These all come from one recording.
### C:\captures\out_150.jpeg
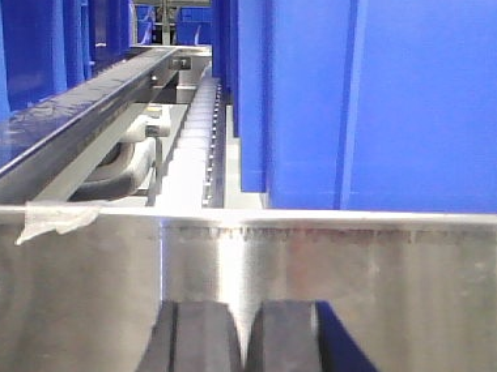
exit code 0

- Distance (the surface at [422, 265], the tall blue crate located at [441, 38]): 0.078 metres
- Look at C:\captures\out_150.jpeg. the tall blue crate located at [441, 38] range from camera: 0.221 metres
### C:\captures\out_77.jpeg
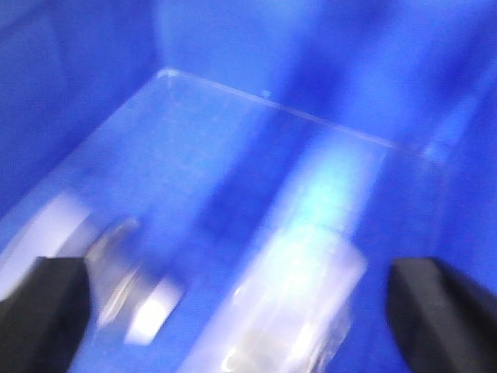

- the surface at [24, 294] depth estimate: 0.088 metres
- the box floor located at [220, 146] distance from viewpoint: 0.399 metres
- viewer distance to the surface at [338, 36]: 0.358 metres
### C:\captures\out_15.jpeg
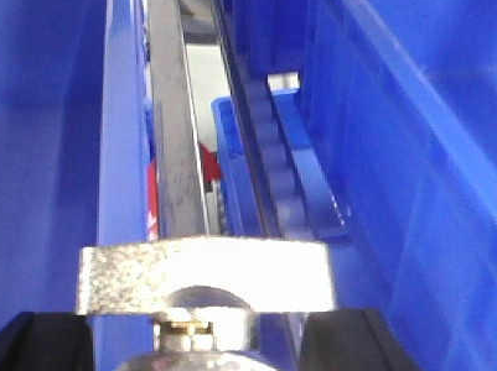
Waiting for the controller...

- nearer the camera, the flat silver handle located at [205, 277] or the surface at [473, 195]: The flat silver handle located at [205, 277]
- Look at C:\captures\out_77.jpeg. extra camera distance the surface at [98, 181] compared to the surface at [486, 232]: 0.110 metres
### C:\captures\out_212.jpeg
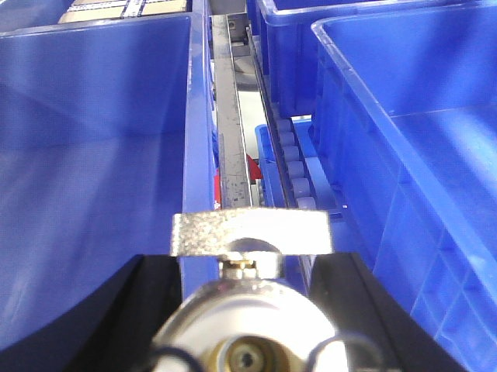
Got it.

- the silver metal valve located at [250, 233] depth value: 0.107 metres
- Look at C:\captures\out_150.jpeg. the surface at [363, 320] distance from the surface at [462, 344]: 0.034 metres
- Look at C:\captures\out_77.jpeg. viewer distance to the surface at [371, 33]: 0.347 metres
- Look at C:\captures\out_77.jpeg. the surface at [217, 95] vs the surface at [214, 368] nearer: The surface at [214, 368]
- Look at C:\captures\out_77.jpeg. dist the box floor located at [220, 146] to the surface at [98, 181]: 0.110 metres
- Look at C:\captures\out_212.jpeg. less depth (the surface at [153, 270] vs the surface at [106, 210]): The surface at [153, 270]
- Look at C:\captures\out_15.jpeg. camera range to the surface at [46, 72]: 0.535 metres
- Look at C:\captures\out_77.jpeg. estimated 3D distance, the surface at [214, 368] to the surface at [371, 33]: 0.267 metres
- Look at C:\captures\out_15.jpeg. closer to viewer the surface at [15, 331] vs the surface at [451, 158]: The surface at [15, 331]
